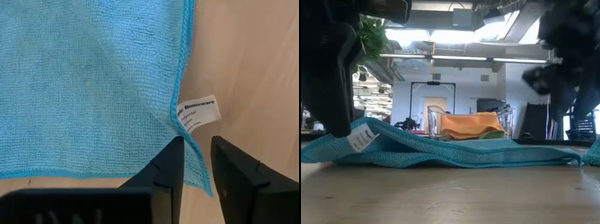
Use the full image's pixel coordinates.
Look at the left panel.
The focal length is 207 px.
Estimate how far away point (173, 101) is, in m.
0.127
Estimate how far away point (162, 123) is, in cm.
13.3
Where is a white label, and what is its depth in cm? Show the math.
Location: (197, 113)
Edges: (178, 121), (217, 103)
Size in the image = sqrt((217 - 178)^2 + (121 - 103)^2) = 43 px
Physical size ≈ 2.8 cm
Depth = focal length * physical size / size in the image = 207 * 2.8 / 43 = 13.5 cm
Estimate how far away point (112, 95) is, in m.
0.142
